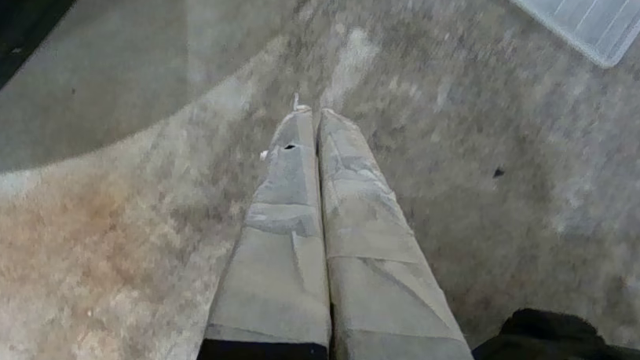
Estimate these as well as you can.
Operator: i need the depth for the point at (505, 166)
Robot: Estimated at 64.4 centimetres.
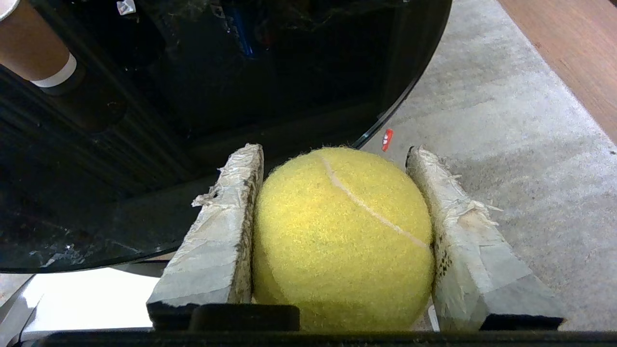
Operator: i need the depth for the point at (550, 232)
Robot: Estimated at 67.4 centimetres.
